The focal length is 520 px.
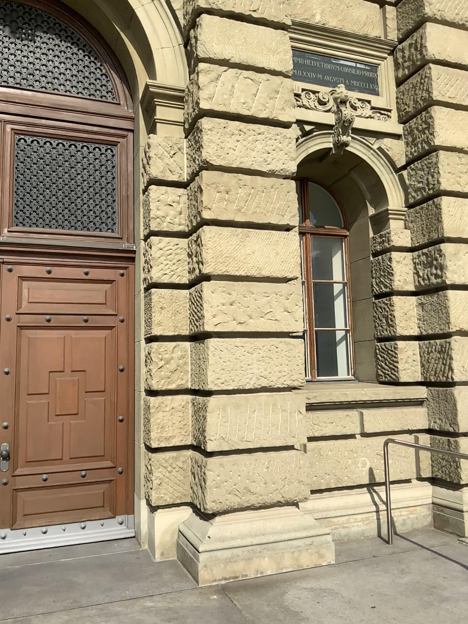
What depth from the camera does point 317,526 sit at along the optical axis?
4535 millimetres

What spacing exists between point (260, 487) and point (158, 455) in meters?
0.96

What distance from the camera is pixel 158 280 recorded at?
4.91m

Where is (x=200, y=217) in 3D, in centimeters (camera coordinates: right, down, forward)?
(-30, -80, 470)

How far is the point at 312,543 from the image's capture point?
4.44 meters

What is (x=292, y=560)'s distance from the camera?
4344 mm

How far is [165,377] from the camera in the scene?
15.9 feet

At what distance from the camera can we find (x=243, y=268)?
470cm

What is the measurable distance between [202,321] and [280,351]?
758mm

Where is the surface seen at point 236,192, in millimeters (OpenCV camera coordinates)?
(32, -1041, 4797)

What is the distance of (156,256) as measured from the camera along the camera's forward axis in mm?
4961

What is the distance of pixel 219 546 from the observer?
13.5ft

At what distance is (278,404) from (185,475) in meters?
1.06

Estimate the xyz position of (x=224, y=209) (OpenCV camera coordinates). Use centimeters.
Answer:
(-8, -87, 475)

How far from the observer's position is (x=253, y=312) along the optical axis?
4.66 metres

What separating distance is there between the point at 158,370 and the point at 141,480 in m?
1.01
